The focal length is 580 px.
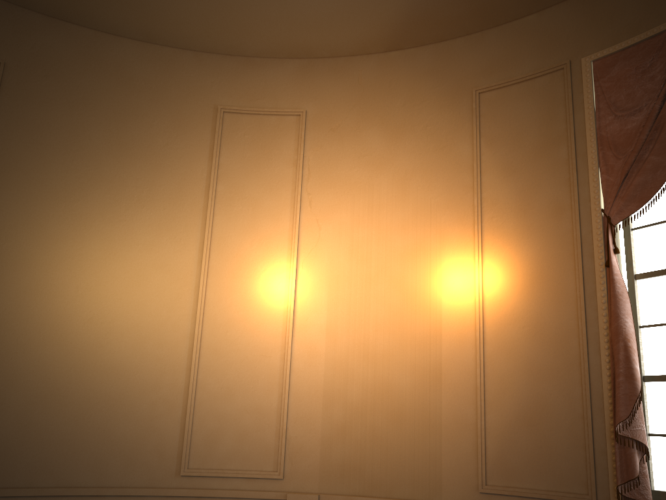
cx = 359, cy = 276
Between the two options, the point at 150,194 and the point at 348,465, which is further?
the point at 150,194

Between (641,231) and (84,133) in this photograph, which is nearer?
(641,231)

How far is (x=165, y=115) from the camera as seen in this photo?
4.54 meters

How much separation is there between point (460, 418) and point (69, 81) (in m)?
3.76

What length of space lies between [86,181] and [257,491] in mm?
2545

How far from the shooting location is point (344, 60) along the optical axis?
472 centimetres

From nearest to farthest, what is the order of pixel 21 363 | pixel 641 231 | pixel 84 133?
pixel 641 231
pixel 21 363
pixel 84 133

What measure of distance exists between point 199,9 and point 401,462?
11.6 ft

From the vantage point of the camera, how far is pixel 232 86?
4.70m

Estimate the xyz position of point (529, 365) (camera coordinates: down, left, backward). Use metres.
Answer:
(0.56, -1.06, -3.62)

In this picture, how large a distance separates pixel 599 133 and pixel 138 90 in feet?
11.2

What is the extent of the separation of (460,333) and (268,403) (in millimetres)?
1443

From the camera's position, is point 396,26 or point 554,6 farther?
point 396,26

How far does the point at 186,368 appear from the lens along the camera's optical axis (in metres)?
4.14

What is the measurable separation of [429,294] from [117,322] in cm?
222

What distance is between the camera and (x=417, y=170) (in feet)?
14.1

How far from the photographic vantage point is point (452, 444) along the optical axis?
12.3ft

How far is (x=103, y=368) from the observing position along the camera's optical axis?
401 centimetres

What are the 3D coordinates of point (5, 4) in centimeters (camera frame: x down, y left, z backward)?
(-199, 259, -422)

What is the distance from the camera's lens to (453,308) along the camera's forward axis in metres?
3.95

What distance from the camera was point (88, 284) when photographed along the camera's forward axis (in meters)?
4.10

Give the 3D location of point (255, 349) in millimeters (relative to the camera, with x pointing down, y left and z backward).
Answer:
(528, 760, -4200)

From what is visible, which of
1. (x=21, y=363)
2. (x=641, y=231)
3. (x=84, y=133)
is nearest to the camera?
(x=641, y=231)
